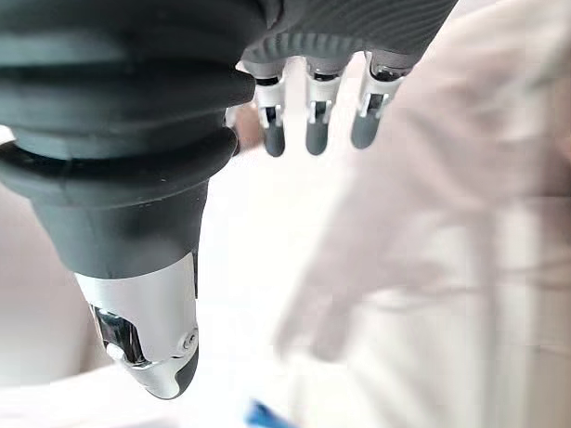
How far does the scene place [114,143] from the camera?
0.178ft

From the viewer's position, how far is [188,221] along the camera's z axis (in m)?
0.071

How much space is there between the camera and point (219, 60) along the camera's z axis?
0.063 meters

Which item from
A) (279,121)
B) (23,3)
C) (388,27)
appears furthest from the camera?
(279,121)

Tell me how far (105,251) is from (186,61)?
43 millimetres

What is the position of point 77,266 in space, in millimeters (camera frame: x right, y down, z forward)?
(-48, 12, 66)

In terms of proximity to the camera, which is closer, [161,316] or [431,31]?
[161,316]

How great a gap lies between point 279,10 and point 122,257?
0.219 ft

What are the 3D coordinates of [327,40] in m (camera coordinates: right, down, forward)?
(0.013, -0.055, 0.096)

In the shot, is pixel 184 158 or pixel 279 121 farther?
pixel 279 121

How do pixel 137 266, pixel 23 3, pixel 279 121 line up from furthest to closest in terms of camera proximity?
1. pixel 279 121
2. pixel 137 266
3. pixel 23 3

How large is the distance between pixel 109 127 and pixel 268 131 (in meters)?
0.162

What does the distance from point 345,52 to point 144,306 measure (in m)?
0.103

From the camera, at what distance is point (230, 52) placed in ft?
0.211

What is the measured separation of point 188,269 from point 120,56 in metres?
0.051

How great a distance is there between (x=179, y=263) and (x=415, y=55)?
0.374 ft

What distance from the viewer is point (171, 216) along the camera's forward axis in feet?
0.217

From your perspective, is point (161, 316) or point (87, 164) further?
point (161, 316)

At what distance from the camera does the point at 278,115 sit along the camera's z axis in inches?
7.73

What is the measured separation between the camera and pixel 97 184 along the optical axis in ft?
0.171

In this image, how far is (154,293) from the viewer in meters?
0.072

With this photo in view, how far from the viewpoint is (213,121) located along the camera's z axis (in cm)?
6.9

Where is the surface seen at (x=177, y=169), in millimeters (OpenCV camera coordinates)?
(-22, -9, 61)
